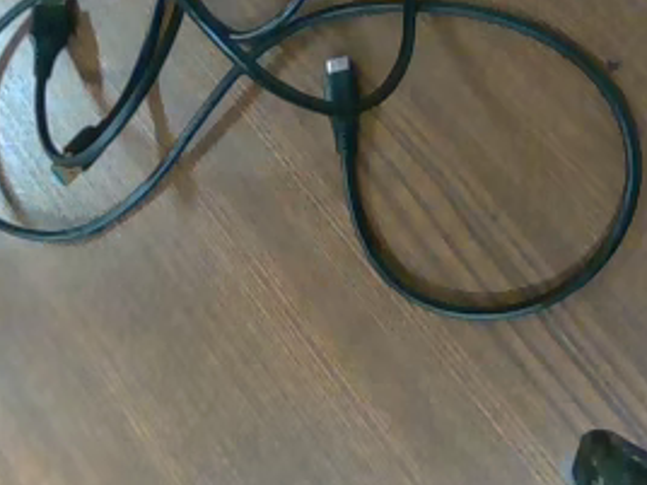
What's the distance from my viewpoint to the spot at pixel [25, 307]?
42.1 cm

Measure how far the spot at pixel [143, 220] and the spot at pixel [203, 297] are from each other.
5.2 cm

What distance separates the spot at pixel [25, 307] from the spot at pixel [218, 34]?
18.4 cm

